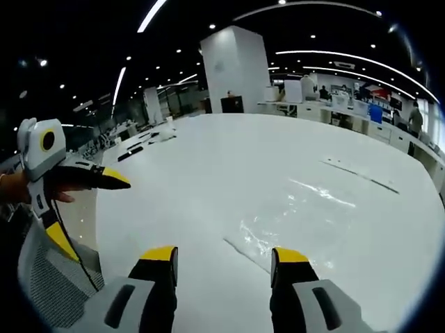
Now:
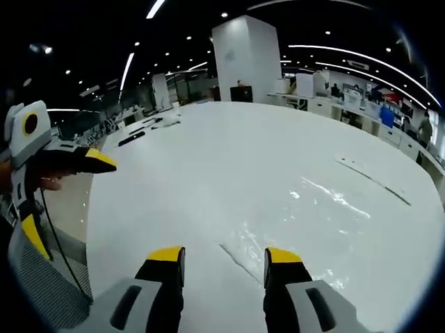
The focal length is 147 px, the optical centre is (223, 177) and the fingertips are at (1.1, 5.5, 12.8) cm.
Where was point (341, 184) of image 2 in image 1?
[328, 183]
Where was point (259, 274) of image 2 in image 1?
[260, 261]
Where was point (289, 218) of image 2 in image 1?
[282, 215]
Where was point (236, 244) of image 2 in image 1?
[237, 239]
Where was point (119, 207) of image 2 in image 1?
[127, 217]
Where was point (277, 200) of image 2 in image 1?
[270, 201]
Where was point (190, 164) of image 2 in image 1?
[190, 174]
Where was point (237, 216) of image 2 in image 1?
[236, 217]
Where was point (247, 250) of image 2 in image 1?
[248, 243]
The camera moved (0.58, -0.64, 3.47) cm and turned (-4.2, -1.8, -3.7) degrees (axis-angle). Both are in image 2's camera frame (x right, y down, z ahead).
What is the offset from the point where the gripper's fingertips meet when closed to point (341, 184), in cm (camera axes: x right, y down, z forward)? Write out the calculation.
Same point in image 1: (328, 183)
Lens distortion: too large to triangulate
Depth ≈ 23.6 cm
Right of the camera ≈ 24.8 cm
Down from the camera ≈ 1.7 cm
From the fingertips = (right, down, depth) - fingertips = (24.8, 1.7, 23.6) - (1.1, 5.5, 12.8) = (23.7, -3.8, 10.8) cm
Between the fingers? no
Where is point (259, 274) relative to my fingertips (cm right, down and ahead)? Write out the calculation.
Same point in image 1: (260, 261)
Lens distortion: too large to triangulate
Depth ≈ 13.8 cm
Right of the camera ≈ 4.2 cm
Down from the camera ≈ 11.2 cm
From the fingertips = (right, down, depth) - fingertips = (4.2, 11.2, 13.8) - (1.1, 5.5, 12.8) = (3.1, 5.7, 1.0) cm
Between the fingers? no
